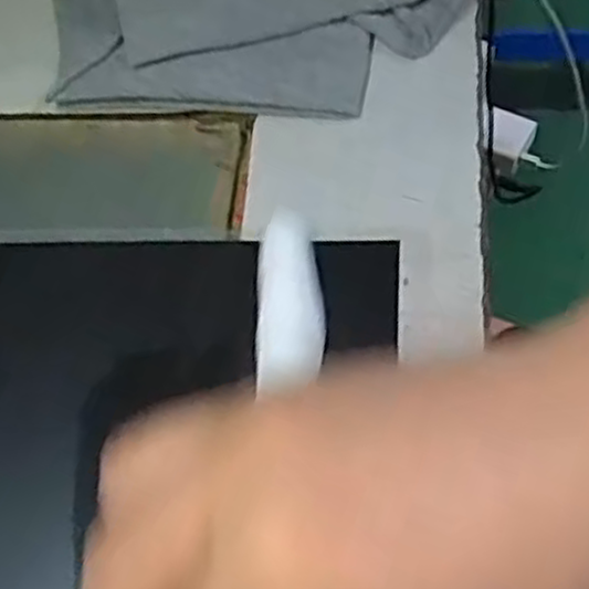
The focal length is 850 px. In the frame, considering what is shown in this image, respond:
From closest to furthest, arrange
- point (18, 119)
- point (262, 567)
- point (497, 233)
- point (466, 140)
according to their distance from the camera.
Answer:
point (262, 567) < point (466, 140) < point (18, 119) < point (497, 233)

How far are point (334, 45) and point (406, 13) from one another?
3.1cm

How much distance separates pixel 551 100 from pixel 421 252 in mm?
1200

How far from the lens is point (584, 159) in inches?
47.87

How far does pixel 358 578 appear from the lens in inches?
6.57

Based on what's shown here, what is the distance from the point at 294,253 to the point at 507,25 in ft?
3.479

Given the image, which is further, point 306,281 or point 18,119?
point 18,119

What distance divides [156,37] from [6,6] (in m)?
0.075

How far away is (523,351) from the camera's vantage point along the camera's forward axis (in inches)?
8.10

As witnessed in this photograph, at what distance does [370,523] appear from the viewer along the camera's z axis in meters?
0.166

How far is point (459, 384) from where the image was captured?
201mm

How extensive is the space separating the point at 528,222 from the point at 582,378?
1.036 meters

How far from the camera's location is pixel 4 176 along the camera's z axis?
1.016ft

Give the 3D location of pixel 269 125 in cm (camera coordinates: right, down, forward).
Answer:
(-0.9, -6.1, 30.5)

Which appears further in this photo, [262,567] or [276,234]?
[276,234]

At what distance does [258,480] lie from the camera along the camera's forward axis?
0.561 ft

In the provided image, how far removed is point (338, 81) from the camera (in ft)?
1.004

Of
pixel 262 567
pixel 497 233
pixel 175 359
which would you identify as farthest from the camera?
pixel 497 233

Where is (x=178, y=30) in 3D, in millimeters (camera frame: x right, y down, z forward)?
(-44, -100, 322)

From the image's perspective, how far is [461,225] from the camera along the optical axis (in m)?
0.277

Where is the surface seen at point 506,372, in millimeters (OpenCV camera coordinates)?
(50, 18, 199)

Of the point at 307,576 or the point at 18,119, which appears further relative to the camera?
the point at 18,119
